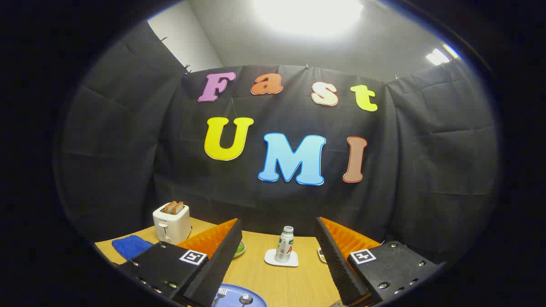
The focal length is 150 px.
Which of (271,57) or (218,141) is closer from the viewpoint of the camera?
(218,141)

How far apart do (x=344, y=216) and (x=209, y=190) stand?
73.7 centimetres

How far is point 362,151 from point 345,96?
14.95 inches

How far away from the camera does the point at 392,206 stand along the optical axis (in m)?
0.583

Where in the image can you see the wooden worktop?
(299,288)

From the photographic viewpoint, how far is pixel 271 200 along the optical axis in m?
0.678

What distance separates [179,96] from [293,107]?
79.1cm

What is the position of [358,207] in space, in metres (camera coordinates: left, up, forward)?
(-0.459, -0.332, 0.644)

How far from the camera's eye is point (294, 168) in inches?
27.10

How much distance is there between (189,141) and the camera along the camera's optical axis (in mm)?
742

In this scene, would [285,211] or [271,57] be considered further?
[271,57]

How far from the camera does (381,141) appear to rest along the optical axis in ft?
2.158

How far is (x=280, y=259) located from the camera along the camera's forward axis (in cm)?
40.1

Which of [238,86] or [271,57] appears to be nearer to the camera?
[238,86]

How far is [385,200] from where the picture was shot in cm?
59.9

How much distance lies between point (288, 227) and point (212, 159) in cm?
52.7

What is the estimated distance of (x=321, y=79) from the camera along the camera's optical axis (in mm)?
747

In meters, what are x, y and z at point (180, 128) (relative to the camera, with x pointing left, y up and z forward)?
(0.567, 0.180, 0.757)
